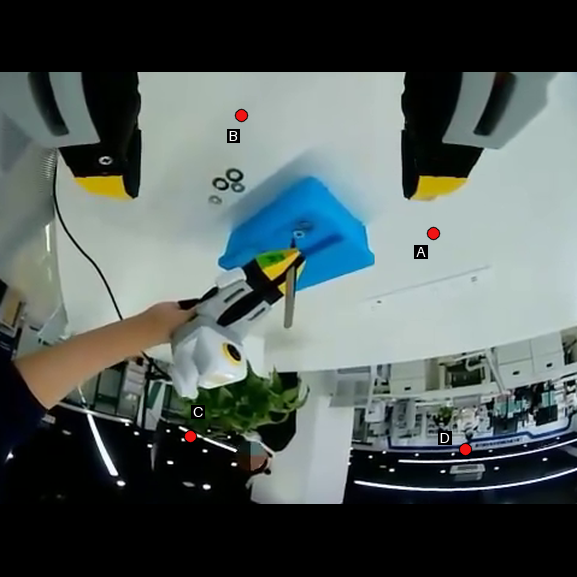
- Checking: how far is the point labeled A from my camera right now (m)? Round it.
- 0.30 meters.
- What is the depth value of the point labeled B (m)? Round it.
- 0.19 meters.
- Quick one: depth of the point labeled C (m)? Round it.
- 4.45 meters.
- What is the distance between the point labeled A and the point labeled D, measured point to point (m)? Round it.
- 6.39 meters.
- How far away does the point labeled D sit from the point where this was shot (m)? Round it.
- 3.84 meters.
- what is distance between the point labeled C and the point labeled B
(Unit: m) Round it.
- 5.74 meters.
